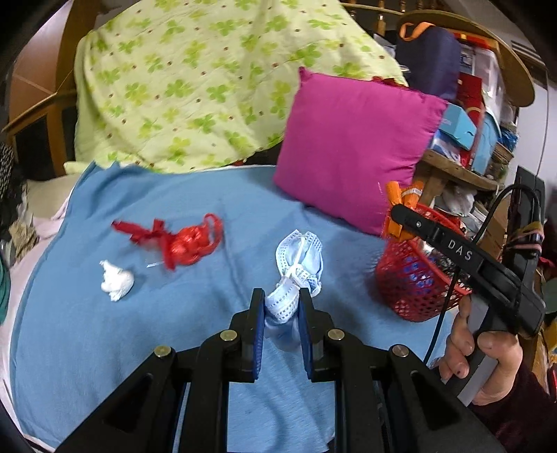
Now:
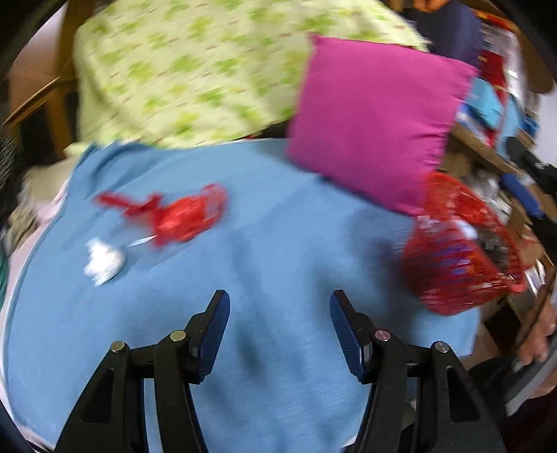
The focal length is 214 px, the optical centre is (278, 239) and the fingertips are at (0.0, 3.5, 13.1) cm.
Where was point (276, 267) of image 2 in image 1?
[270, 286]
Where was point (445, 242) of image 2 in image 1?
[408, 260]
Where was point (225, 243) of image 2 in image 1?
[226, 266]
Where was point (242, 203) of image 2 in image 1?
[236, 229]
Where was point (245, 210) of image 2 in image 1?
[240, 236]
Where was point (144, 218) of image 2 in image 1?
[151, 243]
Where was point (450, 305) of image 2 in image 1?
[415, 315]
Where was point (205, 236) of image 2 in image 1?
[207, 260]
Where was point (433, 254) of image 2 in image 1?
[400, 271]
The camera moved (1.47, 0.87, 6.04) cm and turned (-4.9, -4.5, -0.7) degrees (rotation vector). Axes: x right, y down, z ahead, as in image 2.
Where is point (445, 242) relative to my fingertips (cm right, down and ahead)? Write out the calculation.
In image 1: (408, 260)
Lens distortion: too large to triangulate
Depth ≈ 19.4 cm
Right of the camera ≈ 19.7 cm
Down from the camera ≈ 0.3 cm
From the fingertips = (right, down, depth) - fingertips = (19.7, 0.3, 19.4) - (0.0, 3.5, 13.1) = (19.7, -3.2, 6.3) cm
Is that point where the fingertips would close? no
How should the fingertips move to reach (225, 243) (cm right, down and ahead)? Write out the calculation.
In image 1: (226, 266)
Lens distortion: too large to triangulate
Depth ≈ 29.9 cm
Right of the camera = (x - centre x) · depth / focal length = (225 - 278) · 29.9 / 214 = -7.4 cm
Down from the camera = (y - centre y) · depth / focal length = (243 - 239) · 29.9 / 214 = 0.6 cm
From the fingertips = (right, down, depth) - fingertips = (-7.4, 0.6, 29.9) - (0.0, 3.5, 13.1) = (-7.4, -2.9, 16.8) cm
Is that point where the fingertips would close? no
